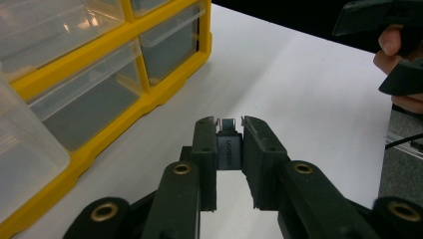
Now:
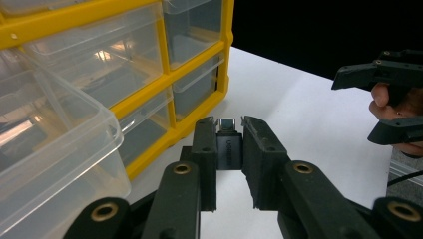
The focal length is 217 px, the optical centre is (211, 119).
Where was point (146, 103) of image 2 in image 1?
[104, 58]
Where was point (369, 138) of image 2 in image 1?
[382, 89]
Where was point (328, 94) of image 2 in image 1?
[323, 54]
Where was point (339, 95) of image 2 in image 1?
[334, 55]
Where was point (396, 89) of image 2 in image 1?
[411, 32]
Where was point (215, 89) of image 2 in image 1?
[197, 49]
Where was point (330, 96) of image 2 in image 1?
[325, 56]
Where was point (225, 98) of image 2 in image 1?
[209, 59]
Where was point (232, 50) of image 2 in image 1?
[218, 8]
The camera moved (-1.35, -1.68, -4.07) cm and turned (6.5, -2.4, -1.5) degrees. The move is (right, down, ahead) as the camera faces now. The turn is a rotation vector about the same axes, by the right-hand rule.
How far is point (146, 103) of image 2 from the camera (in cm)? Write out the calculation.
In image 1: (104, 58)
Lens distortion: small
Without the rotation = (104, 58) rotated by (-6.5, 2.4, 1.5) degrees = (119, 82)
Disparity in x = 119 − 146 = -27 px
Pixels from centre = 119 − 211 = -92 px
Depth = (focal length × move right − pixels from centre × move ahead) / disparity = (217 × (-1.35) − (-92) × (-4.07)) / (-27) = (-292.95 − 374.44) / (-27) = -667.39 / (-27) = 24.7 cm
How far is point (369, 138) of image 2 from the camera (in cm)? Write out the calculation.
In image 1: (382, 89)
Lens distortion: small
Without the rotation = (382, 89) rotated by (-6.5, 2.4, 1.5) degrees = (396, 118)
Disparity in x = 396 − 369 = 27 px
Pixels from centre = 396 − 211 = 185 px
Depth = (focal length × move right − pixels from centre × move ahead) / disparity = (217 × (-1.35) − 185 × (-4.07)) / 27 = (-292.95 − (-752.95)) / 27 = 460 / 27 = 17.0 cm
